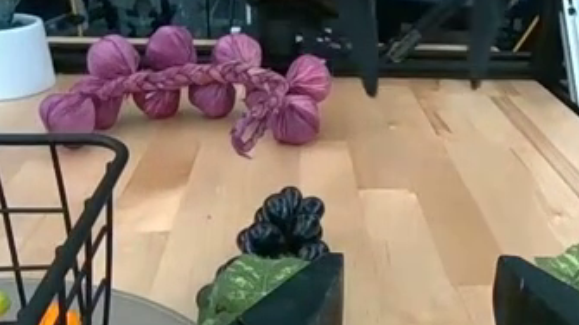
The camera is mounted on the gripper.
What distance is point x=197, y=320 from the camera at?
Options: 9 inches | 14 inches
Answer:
14 inches
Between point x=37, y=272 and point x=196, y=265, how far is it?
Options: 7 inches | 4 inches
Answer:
4 inches
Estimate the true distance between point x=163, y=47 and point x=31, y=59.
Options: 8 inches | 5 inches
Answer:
8 inches
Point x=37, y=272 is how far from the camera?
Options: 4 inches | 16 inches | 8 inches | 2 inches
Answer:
16 inches
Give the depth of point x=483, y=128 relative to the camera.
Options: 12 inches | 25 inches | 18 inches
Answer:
25 inches
